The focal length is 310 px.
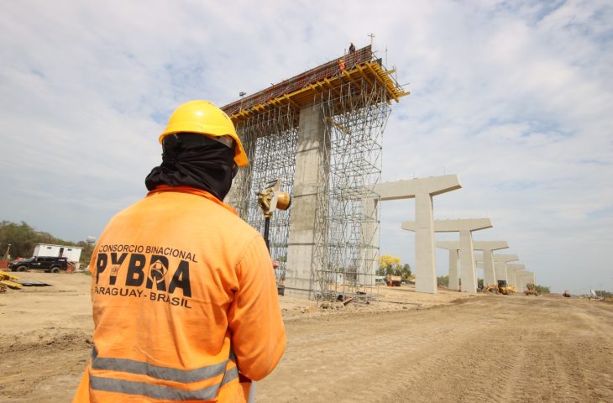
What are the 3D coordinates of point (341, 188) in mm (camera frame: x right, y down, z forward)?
(2174, -812, 19219)

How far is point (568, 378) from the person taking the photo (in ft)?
17.6

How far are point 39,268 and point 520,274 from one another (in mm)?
94336

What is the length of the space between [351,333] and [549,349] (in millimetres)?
4785

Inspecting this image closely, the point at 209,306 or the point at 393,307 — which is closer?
the point at 209,306

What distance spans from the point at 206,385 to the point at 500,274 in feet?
254

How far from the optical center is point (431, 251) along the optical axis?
94.1 feet

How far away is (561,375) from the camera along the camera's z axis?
5473 mm

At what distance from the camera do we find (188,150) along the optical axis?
1.48 meters

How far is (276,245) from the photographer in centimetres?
2441

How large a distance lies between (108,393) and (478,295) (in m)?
40.4

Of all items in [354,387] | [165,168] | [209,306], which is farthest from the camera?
[354,387]

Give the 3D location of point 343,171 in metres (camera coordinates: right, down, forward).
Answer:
(2.37, -1.89, 19.55)

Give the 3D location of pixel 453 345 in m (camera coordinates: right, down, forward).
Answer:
(3.66, 3.57, 7.64)

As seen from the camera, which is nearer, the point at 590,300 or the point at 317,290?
the point at 317,290

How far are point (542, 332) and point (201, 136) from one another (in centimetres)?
1288

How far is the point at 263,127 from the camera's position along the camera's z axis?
25500 millimetres

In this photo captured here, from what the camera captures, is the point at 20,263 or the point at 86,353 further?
the point at 20,263

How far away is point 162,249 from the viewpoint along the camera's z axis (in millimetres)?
1196

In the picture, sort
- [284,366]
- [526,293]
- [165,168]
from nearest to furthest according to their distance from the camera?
[165,168], [284,366], [526,293]

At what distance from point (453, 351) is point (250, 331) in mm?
7429

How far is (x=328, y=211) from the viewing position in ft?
63.4

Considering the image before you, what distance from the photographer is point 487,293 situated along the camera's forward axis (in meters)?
43.8
